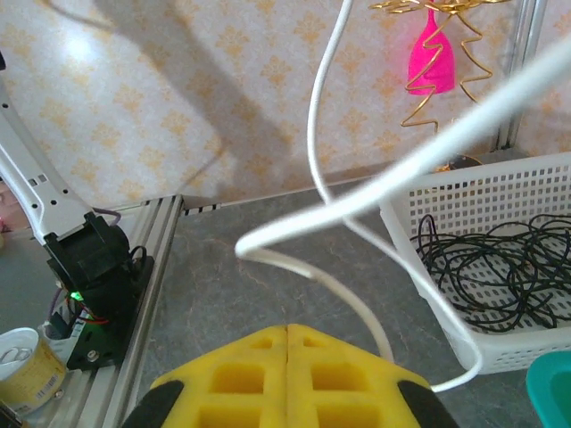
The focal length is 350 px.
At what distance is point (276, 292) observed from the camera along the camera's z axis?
1.585 ft

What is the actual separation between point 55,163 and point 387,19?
2.318ft

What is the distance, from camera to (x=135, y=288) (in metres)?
0.493

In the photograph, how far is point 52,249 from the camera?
394 millimetres

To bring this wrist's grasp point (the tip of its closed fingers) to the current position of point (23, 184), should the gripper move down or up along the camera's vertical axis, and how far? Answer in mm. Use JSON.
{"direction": "up", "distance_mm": 65}

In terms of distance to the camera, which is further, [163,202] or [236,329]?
[163,202]

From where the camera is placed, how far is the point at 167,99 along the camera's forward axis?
66.3 cm

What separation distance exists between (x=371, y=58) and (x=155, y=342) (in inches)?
23.84

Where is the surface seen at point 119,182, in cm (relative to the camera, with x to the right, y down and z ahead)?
(-36.4, -6.2, 74.4)

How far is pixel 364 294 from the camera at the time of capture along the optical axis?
0.455 meters

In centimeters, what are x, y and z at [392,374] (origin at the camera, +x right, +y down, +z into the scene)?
(1.9, 3.1, 6.5)

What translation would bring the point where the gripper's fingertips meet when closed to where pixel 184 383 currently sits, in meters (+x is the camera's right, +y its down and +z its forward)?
(-0.019, -0.004, -0.031)

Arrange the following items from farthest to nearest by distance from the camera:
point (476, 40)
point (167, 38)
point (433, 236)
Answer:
point (476, 40), point (167, 38), point (433, 236)

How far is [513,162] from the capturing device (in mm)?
463

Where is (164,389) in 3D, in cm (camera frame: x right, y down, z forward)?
(-2.2, 3.2, 6.1)

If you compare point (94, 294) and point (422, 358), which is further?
point (94, 294)

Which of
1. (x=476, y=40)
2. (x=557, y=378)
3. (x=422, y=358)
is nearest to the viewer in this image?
(x=557, y=378)

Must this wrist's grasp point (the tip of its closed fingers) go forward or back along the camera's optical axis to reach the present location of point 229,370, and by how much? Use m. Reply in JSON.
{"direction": "back", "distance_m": 0.022}

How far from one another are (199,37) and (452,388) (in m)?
0.638

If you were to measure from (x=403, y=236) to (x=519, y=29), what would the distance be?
55.1cm

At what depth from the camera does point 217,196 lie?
0.789 m

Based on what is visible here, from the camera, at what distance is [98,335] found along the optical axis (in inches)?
17.79

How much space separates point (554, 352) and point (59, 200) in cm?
49.9

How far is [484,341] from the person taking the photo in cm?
26.2

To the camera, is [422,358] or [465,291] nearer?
[422,358]

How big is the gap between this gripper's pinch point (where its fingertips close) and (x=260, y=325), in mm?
366

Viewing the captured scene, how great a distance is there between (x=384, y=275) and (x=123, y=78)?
1.868 feet
